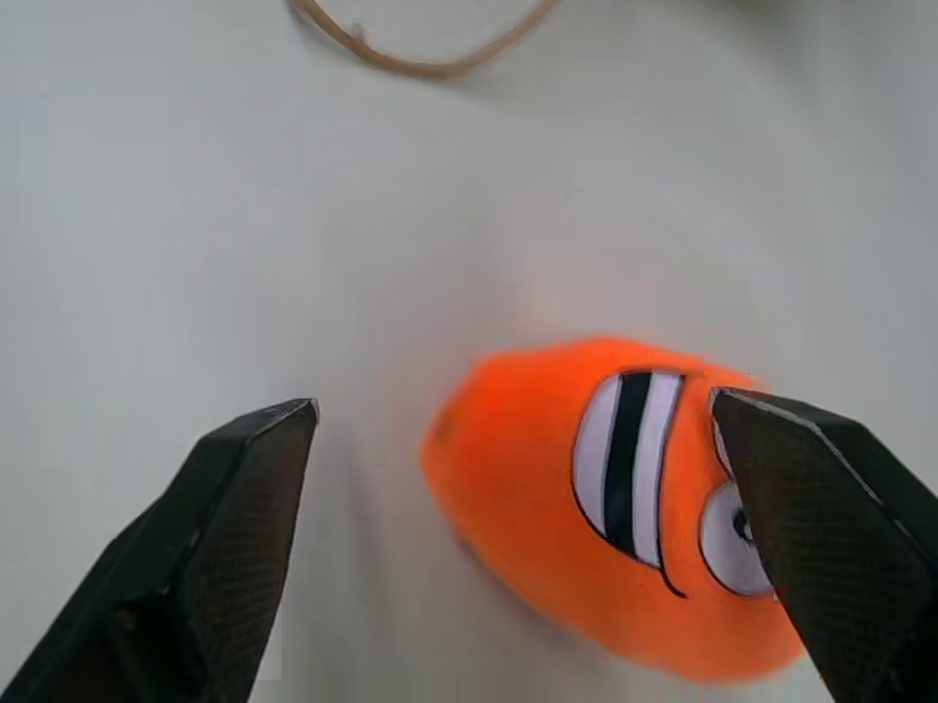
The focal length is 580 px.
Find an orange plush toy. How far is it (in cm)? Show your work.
Pixel: (572, 462)
Edge pixels: (572, 344), (630, 658)
Size in pixels = √((630 - 572)² + (658 - 344)²) = 319 px
Actual size ≈ 6.3 cm
Distance = focal length × actual size / size in pixels = 580 × 6.3 / 319 = 11.5 cm
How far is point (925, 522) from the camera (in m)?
0.061
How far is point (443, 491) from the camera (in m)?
0.128
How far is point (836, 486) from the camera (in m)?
0.071
